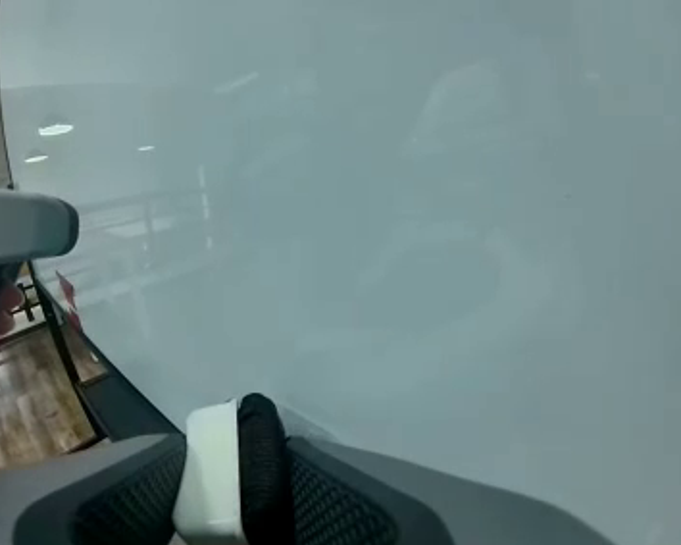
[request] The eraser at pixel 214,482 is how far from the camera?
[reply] 8.3 centimeters
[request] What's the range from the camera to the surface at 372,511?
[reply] 6.5 centimeters
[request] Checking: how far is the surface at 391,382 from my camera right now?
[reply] 10.2 centimeters
